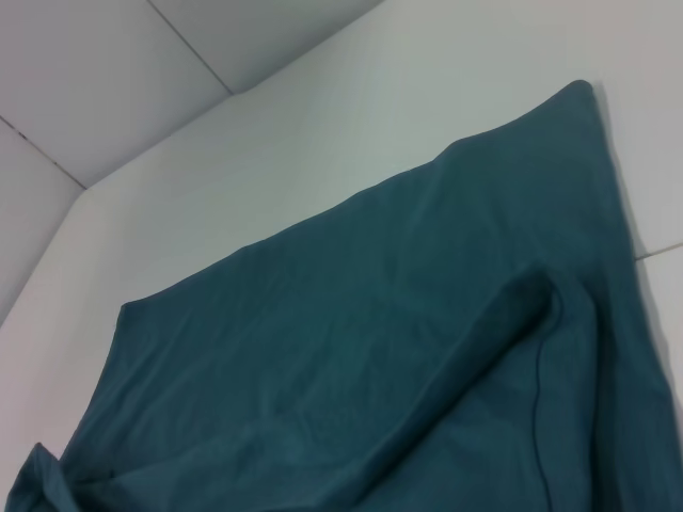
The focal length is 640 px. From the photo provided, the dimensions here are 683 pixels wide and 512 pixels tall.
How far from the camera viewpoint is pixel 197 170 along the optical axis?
918 mm

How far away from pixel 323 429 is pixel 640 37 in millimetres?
368

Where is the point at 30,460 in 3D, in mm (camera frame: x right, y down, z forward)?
(-297, 188, 612)

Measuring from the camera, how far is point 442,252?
46.8 centimetres

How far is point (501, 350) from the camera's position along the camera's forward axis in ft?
1.229

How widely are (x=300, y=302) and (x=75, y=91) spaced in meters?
0.727

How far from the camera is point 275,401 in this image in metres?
0.480

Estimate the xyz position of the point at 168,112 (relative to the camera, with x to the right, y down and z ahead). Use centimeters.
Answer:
(-29.6, -24.3, 107.4)

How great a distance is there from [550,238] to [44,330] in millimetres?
729

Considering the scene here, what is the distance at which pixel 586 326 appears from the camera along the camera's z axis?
347 millimetres

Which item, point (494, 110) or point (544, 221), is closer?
point (544, 221)

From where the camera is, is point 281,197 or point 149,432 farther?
point 281,197

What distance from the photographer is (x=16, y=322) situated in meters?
0.983

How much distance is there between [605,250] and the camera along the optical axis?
1.234 ft

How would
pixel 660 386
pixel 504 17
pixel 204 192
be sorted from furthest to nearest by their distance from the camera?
pixel 204 192, pixel 504 17, pixel 660 386

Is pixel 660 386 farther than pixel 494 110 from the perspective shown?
No

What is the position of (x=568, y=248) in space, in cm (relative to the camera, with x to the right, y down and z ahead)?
(13.4, -0.7, 39.4)

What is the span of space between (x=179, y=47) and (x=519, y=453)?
2.764 ft

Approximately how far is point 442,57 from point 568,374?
42.9 centimetres

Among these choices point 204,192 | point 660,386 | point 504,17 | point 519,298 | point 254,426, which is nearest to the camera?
point 660,386

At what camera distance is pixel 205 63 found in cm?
99.3

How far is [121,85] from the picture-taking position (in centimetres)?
104.3

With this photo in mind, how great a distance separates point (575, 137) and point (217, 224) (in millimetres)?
433
